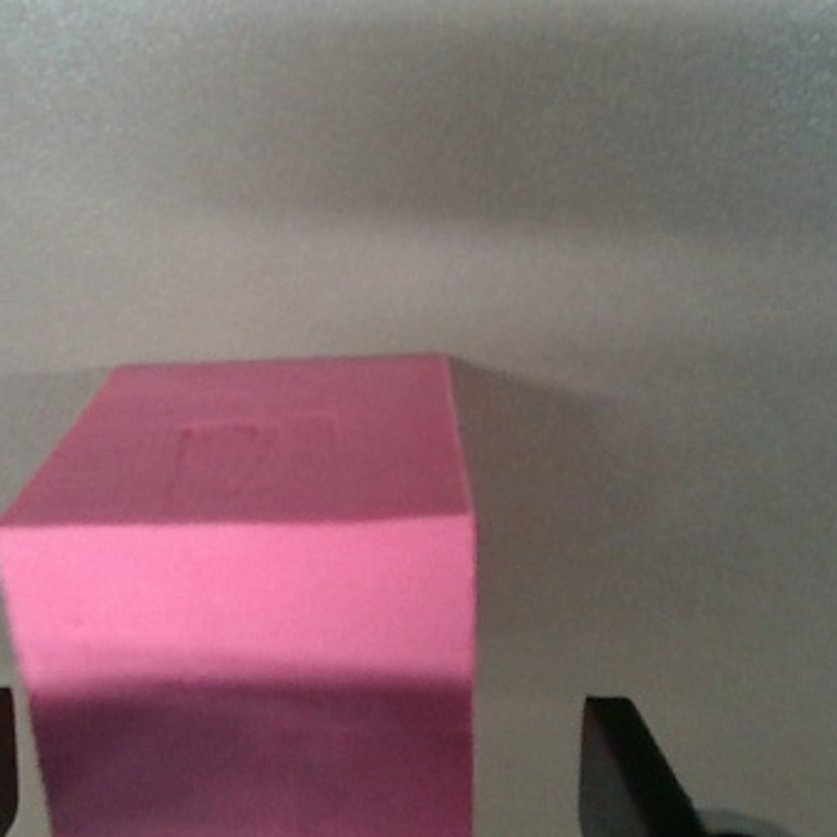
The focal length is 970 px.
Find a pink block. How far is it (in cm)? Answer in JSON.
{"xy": [234, 557], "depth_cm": 12.0}
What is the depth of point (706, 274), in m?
0.164
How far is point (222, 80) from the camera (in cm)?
15.7
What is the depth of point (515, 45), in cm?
15.3
